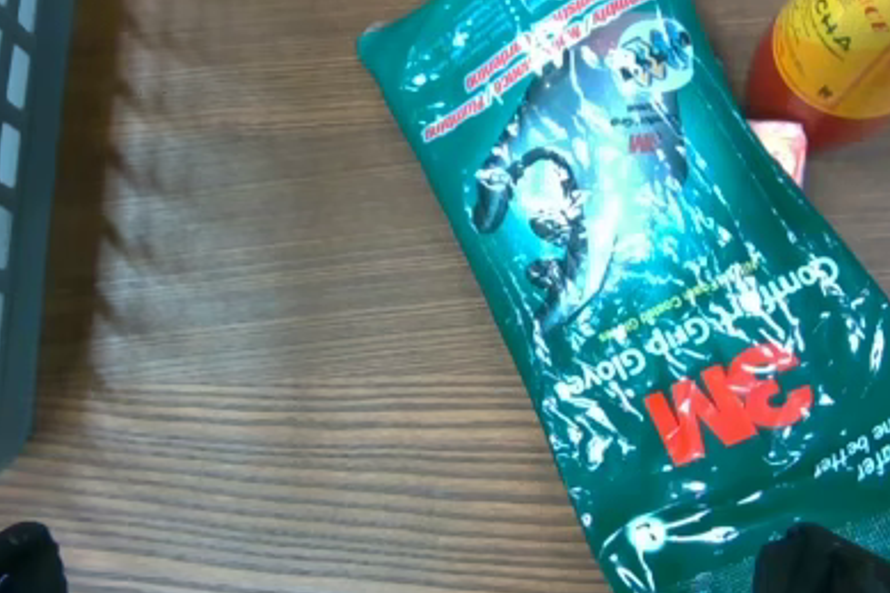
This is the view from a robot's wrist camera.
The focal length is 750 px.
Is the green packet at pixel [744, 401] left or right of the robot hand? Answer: right
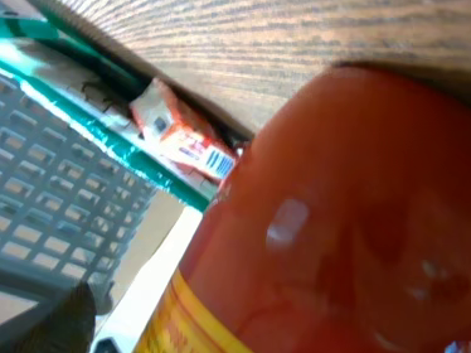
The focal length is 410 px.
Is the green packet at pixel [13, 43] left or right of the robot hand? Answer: left
